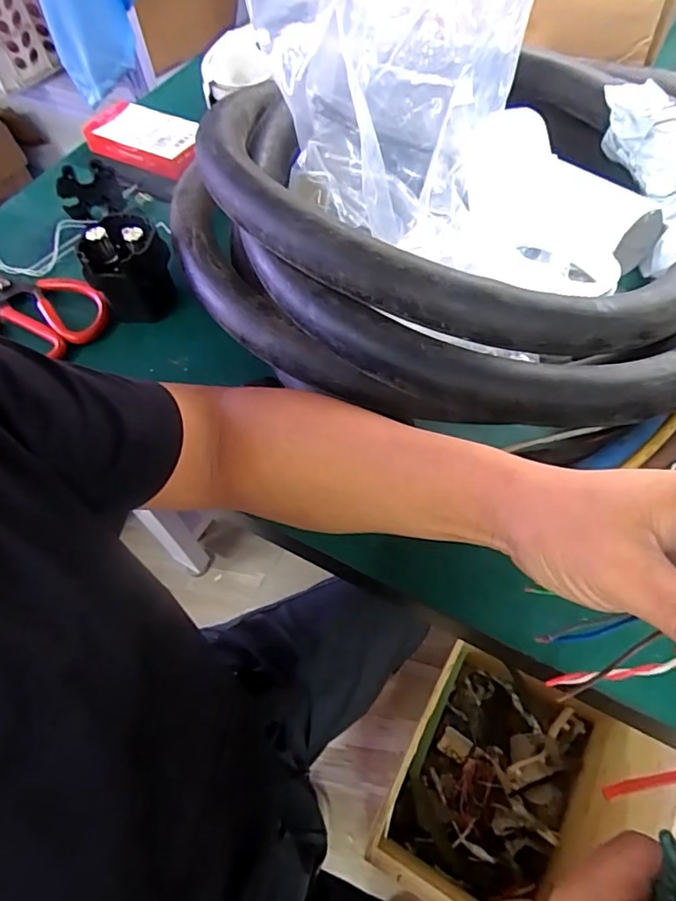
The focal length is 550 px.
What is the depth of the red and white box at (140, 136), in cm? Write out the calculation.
Opposite edges: (89, 120), (193, 156)
Actual size: about 13.6 cm
Size in the image = sqrt((193 - 89)^2 + (156 - 120)^2) = 110 px
Depth = focal length * actual size / size in the image = 550 * 13.6 / 110 = 68.0 cm
